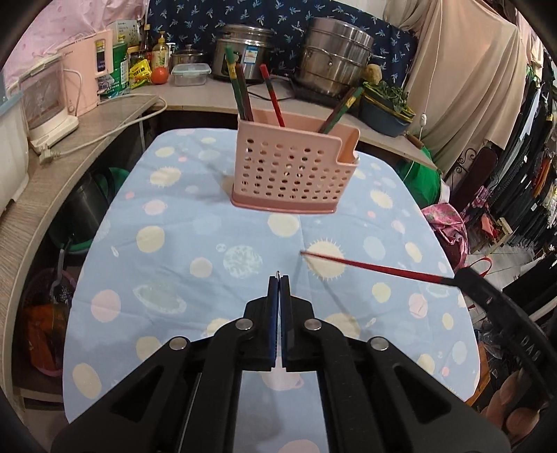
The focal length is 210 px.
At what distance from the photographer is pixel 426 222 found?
1.452ft

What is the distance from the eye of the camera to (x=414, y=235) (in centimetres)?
39.1

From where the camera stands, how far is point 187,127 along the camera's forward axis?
0.58m

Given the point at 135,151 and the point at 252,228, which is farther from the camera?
the point at 135,151

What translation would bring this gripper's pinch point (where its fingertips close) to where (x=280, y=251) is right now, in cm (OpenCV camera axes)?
(0.2, 0.1, 17.1)

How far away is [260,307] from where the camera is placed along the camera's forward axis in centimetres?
9.2

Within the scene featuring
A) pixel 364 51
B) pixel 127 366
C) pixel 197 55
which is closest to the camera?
pixel 127 366

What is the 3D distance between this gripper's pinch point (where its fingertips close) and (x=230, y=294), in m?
0.14

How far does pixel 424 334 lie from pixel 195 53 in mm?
1230

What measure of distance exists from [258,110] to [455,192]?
1402mm

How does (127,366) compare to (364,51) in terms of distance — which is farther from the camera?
(364,51)

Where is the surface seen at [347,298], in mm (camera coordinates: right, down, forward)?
(94, 99, 272)

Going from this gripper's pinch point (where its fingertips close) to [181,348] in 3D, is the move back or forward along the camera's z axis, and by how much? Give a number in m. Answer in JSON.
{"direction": "back", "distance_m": 0.069}

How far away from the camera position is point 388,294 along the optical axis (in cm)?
28.5

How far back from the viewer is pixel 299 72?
27.04 inches

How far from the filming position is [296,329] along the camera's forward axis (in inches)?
3.04

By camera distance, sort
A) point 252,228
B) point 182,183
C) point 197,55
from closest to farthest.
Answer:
point 252,228
point 182,183
point 197,55

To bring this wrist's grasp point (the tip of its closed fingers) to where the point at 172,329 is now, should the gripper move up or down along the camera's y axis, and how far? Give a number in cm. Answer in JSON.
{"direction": "down", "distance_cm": 8.2}

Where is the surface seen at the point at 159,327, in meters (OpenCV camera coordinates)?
(-0.136, 0.115, 0.196)

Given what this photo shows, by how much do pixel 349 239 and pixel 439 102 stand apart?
1.19 m

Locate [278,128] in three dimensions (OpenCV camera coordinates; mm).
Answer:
(-1, -117, 239)

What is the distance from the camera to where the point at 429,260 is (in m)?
0.35

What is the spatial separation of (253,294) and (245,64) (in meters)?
0.81

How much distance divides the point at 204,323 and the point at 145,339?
76mm

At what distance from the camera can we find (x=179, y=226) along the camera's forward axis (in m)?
0.29

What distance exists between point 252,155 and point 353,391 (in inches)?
10.79
